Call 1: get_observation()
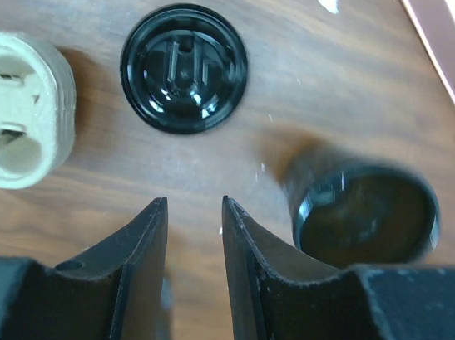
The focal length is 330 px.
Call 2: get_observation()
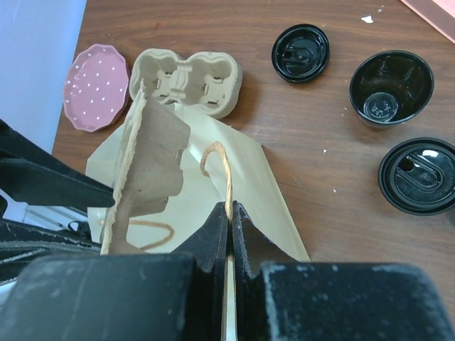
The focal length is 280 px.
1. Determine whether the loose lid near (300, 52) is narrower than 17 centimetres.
Yes.
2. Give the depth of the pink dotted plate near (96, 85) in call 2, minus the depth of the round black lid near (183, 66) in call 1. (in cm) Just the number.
38.8
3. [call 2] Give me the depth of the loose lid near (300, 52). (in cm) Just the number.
45.0
